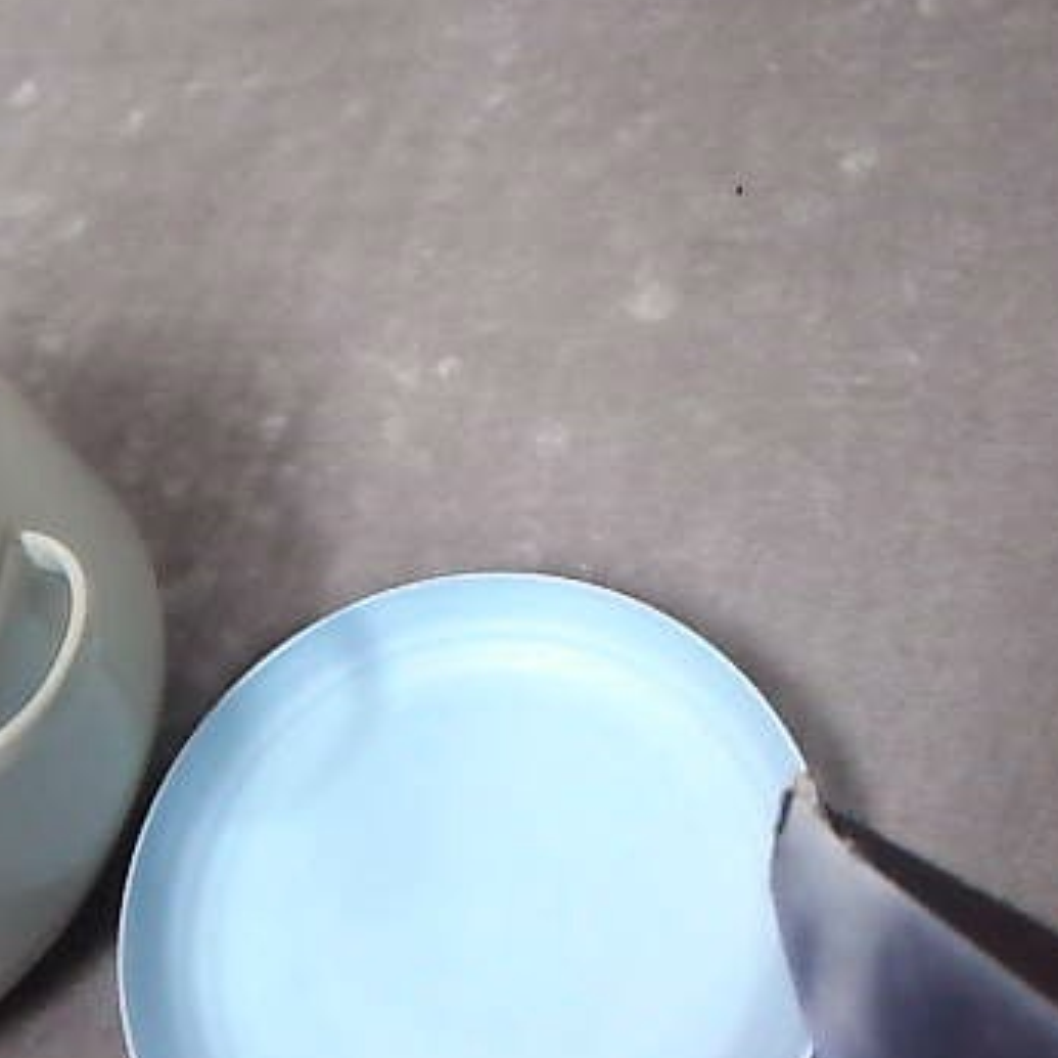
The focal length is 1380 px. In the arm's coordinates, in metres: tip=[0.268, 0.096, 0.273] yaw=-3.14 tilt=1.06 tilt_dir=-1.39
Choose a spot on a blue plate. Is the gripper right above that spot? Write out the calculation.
Blue plate: pixel (470, 918)
Going straight down, the gripper lands: below the picture
Gap right in the picture ≈ -0.038 m
Gap up in the picture ≈ 0.099 m
Picture right, in the arm's axes = (cos(yaw), sin(yaw)) = (cos(-3.14), sin(-3.14)) = (-1.000, -0.002)
Picture up, in the arm's axes = (-sin(yaw), cos(yaw)) = (0.002, -1.000)
Move = gap right × picture right + gap up × picture up = -0.038 × (-1.000, -0.002) + 0.099 × (0.002, -1.000) = (0.038, -0.099) m
Goal = tip + move = (0.268, 0.096) + (0.038, -0.099) = (0.306, -0.003) m
Length of the move = √(0.038² + (-0.099)²) = 0.106 m
Lined up (within 0.02 m)? 0.106 ≥ 0.02, so no
